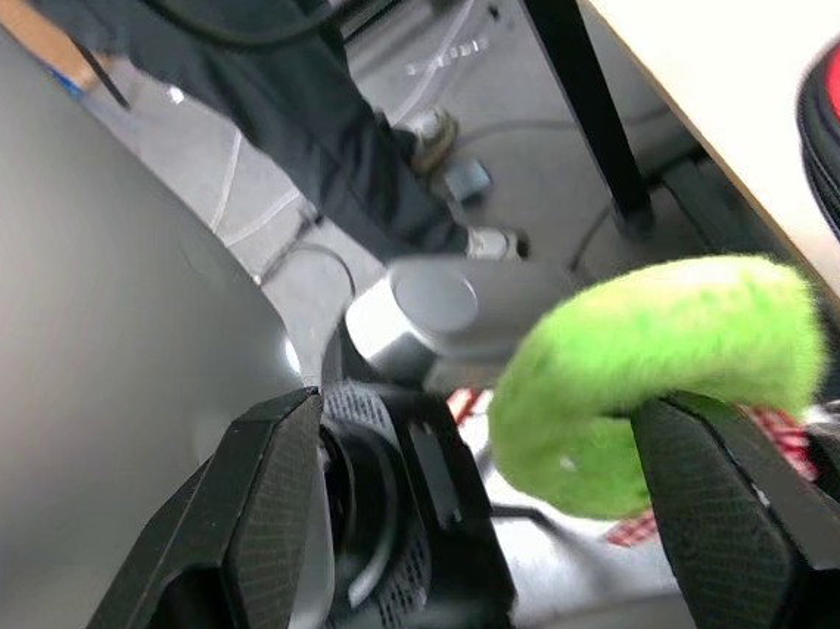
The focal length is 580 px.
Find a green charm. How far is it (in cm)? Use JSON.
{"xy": [653, 377], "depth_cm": 9.3}
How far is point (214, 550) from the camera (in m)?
0.06
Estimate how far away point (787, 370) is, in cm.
9.7
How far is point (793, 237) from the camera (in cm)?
16.9
